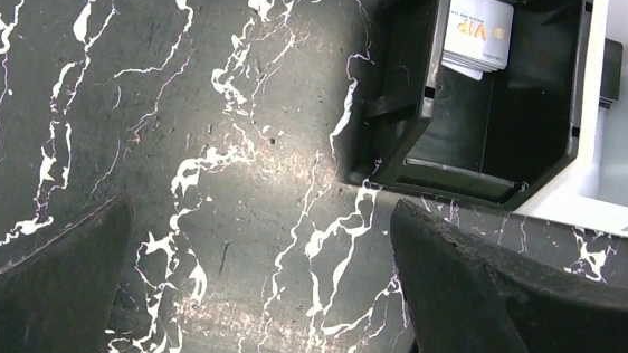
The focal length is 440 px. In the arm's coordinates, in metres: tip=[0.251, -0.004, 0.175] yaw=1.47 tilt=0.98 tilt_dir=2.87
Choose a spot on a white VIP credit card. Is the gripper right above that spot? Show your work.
White VIP credit card: at (479, 19)
Where the gripper would land: (206, 198)
Error right in the image ≈ 0.215 m
Error up in the image ≈ 0.142 m
Image right, in the arm's axes = (cos(yaw), sin(yaw)) = (cos(1.47), sin(1.47)) = (0.101, 0.995)
Image up, in the arm's axes = (-sin(yaw), cos(yaw)) = (-0.995, 0.101)
Move = error right · image right + error up · image up = 0.215 · (0.101, 0.995) + 0.142 · (-0.995, 0.101) = (-0.120, 0.228) m
Target = tip + move = (0.251, -0.004) + (-0.120, 0.228) = (0.131, 0.224) m
Distance to move = √((-0.120)² + 0.228²) = 0.258 m
Lined up (within 0.02 m)? 0.258 ≥ 0.02, so no
